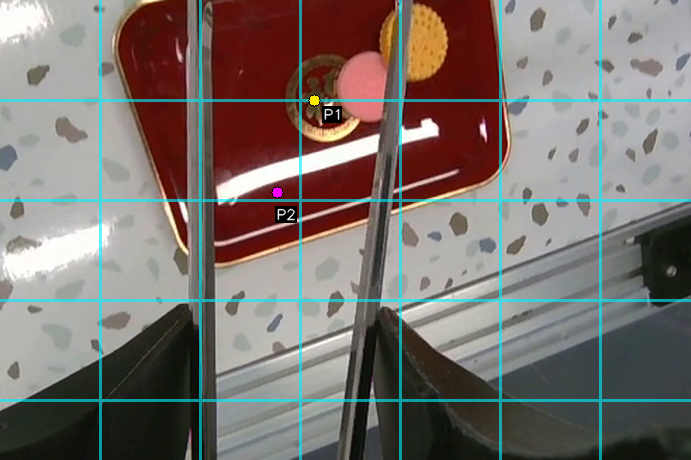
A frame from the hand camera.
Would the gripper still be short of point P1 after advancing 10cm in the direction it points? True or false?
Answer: true
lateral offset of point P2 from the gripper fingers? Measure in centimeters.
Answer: left by 1.5cm
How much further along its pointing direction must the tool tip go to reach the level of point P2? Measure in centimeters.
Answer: 18.3cm
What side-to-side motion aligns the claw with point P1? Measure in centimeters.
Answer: right by 1.0cm
